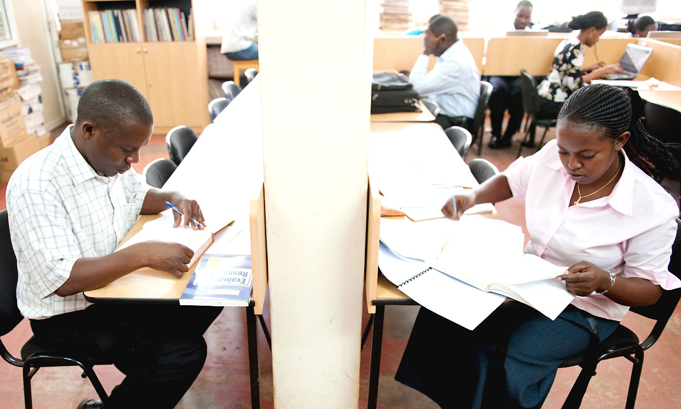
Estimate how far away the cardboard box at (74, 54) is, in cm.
547.3
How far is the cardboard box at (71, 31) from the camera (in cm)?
544.5
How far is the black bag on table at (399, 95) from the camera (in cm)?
335.0
